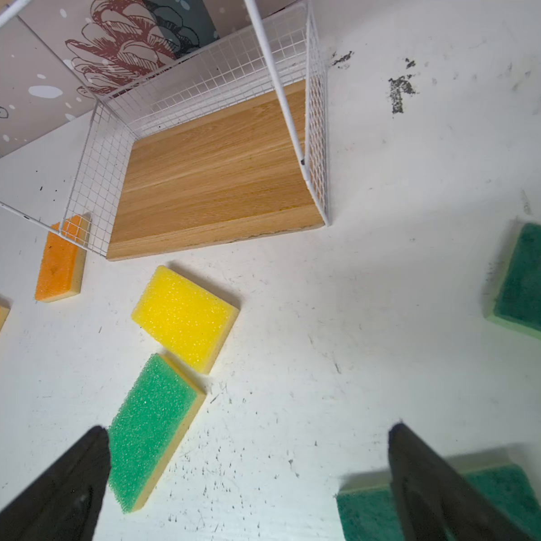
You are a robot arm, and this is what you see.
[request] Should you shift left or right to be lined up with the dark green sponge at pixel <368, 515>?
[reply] right
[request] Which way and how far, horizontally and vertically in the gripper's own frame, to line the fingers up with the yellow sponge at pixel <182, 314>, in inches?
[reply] left by 2.6 in; down by 3.9 in
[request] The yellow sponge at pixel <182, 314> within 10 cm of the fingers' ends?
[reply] no
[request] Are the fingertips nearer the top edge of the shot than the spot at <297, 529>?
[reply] yes
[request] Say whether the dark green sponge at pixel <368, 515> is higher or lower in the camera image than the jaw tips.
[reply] lower
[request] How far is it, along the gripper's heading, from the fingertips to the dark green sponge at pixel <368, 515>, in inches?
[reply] 1.9 in
